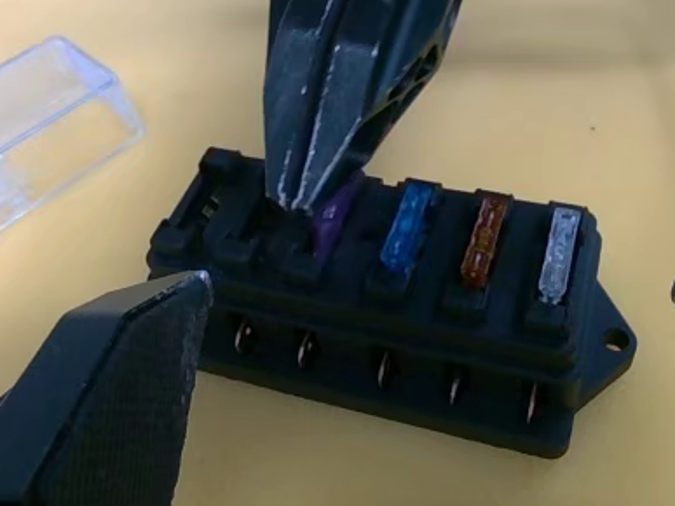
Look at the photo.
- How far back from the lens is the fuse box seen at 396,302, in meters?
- I'd estimate 0.137 meters.
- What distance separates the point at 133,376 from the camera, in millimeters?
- Somewhere near 76 millimeters.
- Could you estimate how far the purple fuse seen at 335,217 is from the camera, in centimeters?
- I'd say 14.6 centimeters.
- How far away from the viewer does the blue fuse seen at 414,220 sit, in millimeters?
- That's 142 millimeters.
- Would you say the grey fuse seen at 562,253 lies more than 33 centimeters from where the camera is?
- nope
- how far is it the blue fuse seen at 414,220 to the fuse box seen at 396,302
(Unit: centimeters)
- I get 1.8 centimeters.
